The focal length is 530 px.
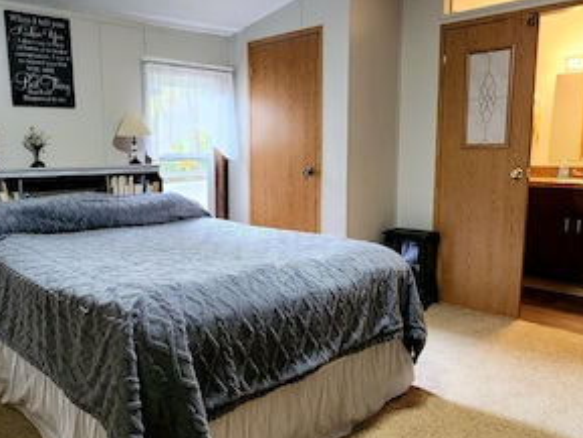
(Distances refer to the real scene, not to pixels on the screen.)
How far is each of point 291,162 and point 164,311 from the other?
2782 millimetres

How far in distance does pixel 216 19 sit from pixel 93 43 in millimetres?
991

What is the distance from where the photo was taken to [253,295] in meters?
1.82

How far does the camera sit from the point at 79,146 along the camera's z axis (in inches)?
142

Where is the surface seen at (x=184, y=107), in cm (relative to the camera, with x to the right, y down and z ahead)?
(-87, -88, 419)

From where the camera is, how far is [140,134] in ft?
12.3

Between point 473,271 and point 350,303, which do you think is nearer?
point 350,303

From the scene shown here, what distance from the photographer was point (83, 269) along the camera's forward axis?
1.99 m

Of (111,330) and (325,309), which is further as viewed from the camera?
(325,309)

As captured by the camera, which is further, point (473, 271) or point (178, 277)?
point (473, 271)

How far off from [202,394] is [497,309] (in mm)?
2847

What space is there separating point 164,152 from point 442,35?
220cm

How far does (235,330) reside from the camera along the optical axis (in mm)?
1706

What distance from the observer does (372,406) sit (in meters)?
2.36

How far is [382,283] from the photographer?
7.85 ft

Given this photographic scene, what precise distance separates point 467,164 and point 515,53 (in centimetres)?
77

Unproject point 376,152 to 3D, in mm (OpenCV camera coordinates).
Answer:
(606, -491, 4061)

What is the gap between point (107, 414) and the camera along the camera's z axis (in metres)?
1.50

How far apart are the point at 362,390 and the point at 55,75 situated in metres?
2.76

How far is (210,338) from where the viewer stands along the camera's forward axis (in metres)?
1.63

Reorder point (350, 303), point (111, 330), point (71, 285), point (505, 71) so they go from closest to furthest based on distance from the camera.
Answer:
1. point (111, 330)
2. point (71, 285)
3. point (350, 303)
4. point (505, 71)

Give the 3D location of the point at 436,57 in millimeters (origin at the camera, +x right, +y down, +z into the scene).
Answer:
(1019, -1157, 3999)

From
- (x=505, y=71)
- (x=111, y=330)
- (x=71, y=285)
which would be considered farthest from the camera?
(x=505, y=71)
